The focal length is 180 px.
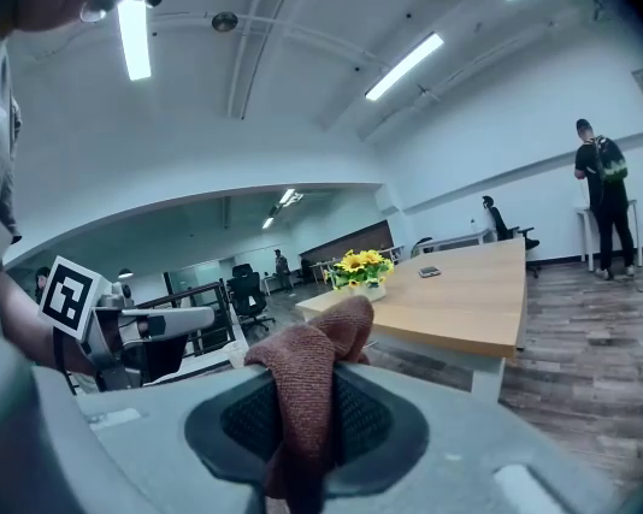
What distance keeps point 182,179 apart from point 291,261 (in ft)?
13.68

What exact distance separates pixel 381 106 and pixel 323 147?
4.367ft

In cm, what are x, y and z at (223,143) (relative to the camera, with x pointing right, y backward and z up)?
(-134.9, -214.2, 161.0)

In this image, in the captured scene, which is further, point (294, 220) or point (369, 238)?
point (294, 220)

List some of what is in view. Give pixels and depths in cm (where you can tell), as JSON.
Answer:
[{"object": "cloth", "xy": [302, 380]}, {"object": "plant", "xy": [359, 270], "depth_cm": 56.0}]

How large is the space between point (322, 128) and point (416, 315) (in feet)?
12.14

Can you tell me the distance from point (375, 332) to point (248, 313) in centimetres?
281.0

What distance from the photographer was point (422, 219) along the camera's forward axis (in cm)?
343.6

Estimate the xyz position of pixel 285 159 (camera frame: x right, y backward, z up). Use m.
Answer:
(-0.530, -2.595, 1.504)

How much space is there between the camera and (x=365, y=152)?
3.56 meters

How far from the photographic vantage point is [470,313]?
31.3cm

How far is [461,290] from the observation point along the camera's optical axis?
17.46 inches

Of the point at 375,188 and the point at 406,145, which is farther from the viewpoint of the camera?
the point at 375,188

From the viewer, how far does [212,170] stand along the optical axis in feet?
6.69

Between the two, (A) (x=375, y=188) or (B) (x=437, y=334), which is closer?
(B) (x=437, y=334)

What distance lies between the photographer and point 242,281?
276.5 centimetres

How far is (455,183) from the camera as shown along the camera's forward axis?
264.1 centimetres

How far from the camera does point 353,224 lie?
5.08 m
